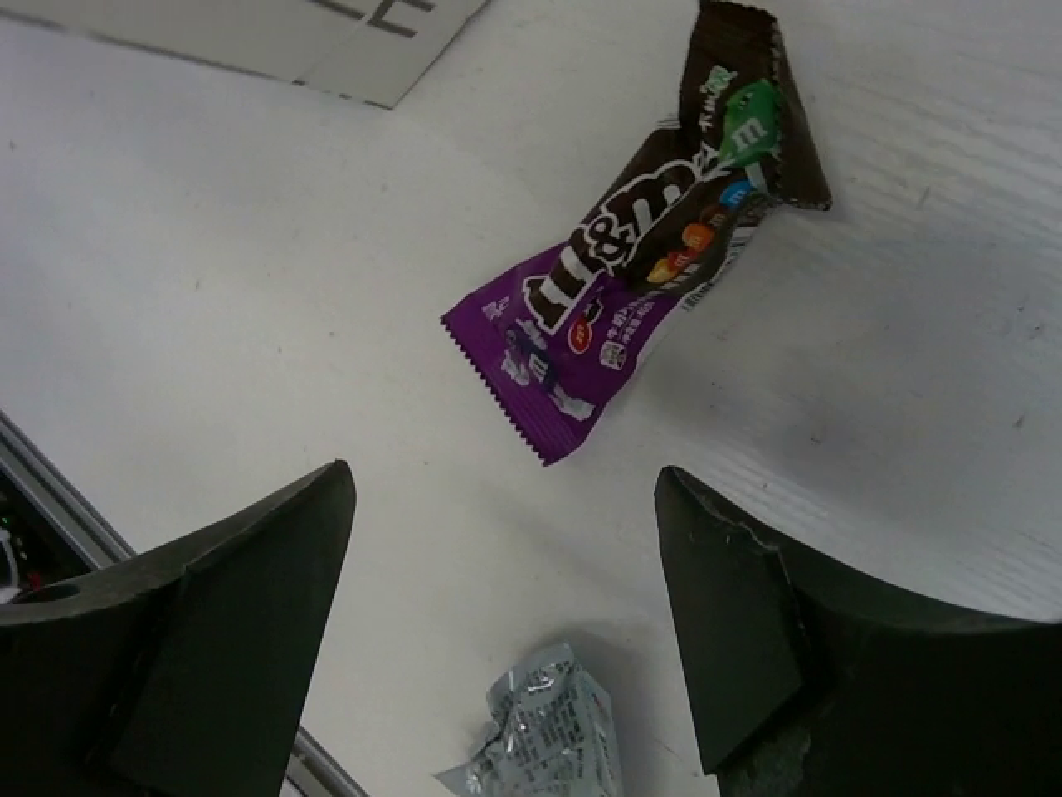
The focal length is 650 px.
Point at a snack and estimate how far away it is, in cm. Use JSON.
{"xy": [555, 332], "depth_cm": 18.8}
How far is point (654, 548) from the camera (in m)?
0.22
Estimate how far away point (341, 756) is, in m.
0.35
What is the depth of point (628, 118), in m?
0.20
